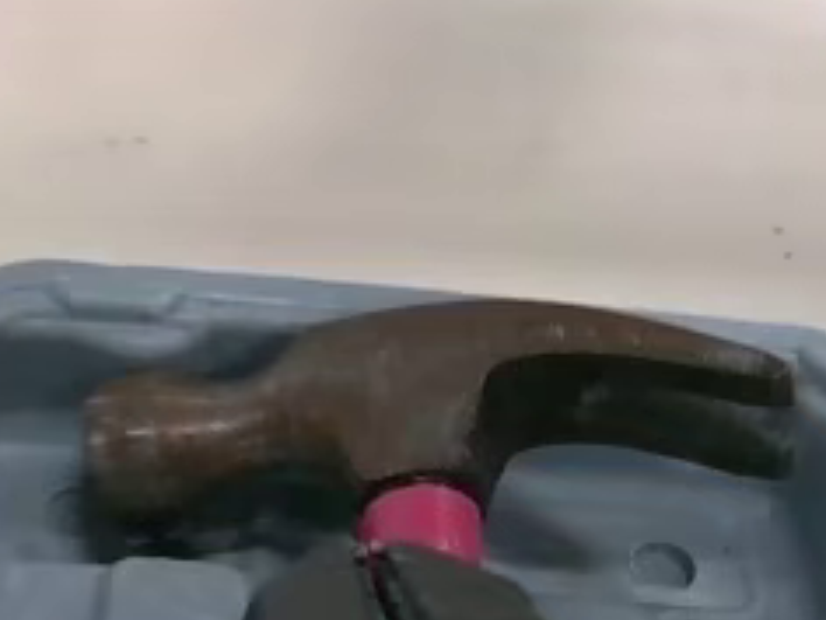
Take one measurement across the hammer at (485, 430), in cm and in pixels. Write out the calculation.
Actual span ≈ 7.9 cm
Edges: (85, 430), (782, 430)
Apparent span = 782 - 85 = 697 px
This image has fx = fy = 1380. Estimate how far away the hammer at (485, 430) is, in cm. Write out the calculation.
Distance from the camera = focal length × actual span / apparent span = 1380 × 7.9 / 697 = 15.6 cm
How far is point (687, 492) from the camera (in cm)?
16.7
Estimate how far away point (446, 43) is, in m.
0.242
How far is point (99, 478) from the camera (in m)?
0.153
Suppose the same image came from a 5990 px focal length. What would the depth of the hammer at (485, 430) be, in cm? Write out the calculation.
Distance from the camera = focal length × actual span / apparent span = 5990 × 7.9 / 697 = 67.9 cm
